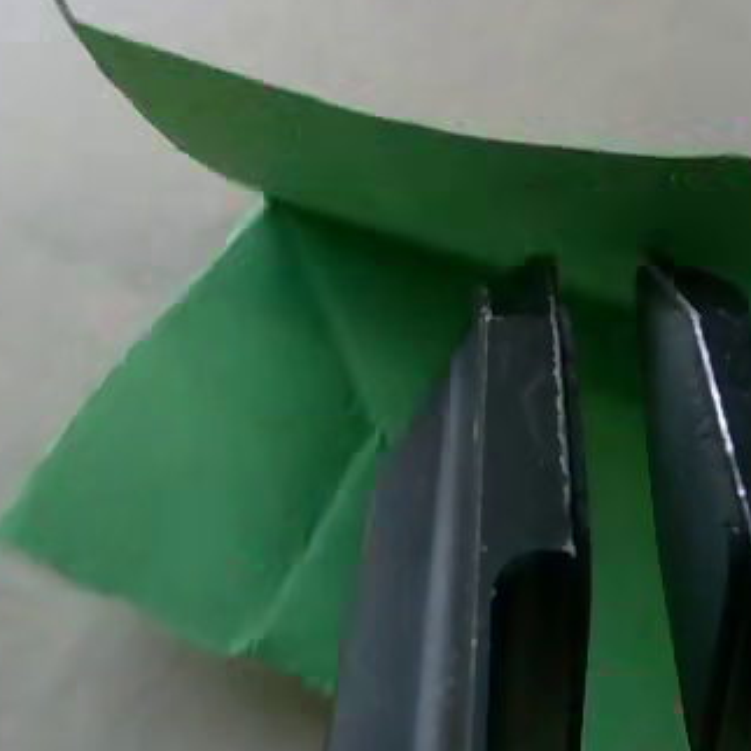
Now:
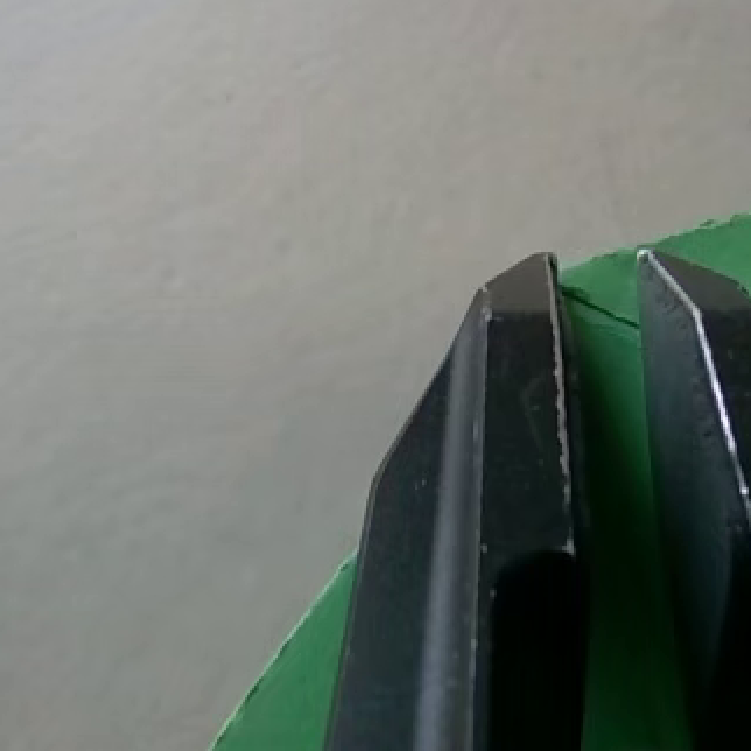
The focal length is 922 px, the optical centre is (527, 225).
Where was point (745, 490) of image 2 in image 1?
on the gripper
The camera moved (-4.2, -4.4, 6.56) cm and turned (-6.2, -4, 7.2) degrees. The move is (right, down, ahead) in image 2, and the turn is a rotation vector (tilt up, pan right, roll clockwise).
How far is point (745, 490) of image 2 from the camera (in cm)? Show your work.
Match in image 1: it moves with the camera, so can't triangulate
Depth by eye ≈ 6.1 cm
